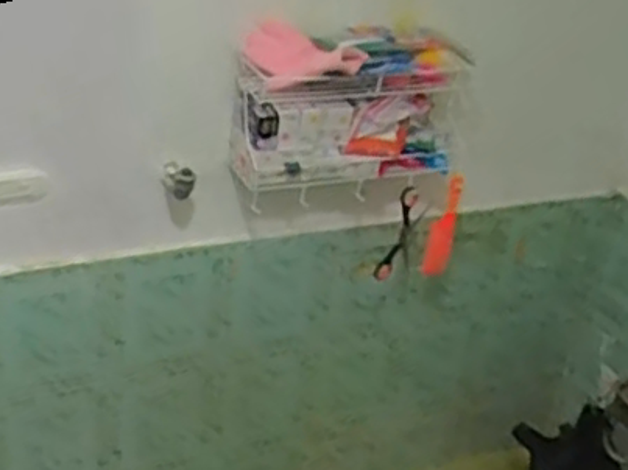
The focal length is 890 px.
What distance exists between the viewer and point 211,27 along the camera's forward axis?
1.409 m

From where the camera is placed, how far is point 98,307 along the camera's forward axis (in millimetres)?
1546

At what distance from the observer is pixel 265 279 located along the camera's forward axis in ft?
5.565

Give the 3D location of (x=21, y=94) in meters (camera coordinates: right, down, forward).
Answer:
(-0.441, -0.212, 1.325)

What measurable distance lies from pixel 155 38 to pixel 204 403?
2.487 ft

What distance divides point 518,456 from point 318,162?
131.8 cm

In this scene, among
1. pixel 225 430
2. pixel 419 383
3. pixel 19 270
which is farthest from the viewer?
pixel 419 383

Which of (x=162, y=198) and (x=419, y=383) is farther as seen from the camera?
(x=419, y=383)

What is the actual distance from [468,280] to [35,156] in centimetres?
100.6

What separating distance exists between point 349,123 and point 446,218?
306mm

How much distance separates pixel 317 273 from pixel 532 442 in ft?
2.404

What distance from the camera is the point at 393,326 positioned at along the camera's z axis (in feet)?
6.365

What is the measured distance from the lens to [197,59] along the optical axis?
1422mm

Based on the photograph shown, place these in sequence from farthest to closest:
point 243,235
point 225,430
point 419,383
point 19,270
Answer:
point 419,383
point 225,430
point 243,235
point 19,270

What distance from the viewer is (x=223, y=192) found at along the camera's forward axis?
1551 mm

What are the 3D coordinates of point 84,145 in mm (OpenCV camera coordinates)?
(-365, -143, 1405)

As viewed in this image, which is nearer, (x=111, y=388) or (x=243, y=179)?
(x=243, y=179)

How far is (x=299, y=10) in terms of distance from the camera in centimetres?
143.3

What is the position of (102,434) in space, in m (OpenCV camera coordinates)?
(-0.407, 0.385, 1.693)

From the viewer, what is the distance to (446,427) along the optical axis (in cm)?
222.4

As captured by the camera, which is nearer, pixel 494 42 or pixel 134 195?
pixel 134 195

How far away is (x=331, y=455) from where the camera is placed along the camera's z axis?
2.064 meters

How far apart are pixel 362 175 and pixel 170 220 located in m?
0.344
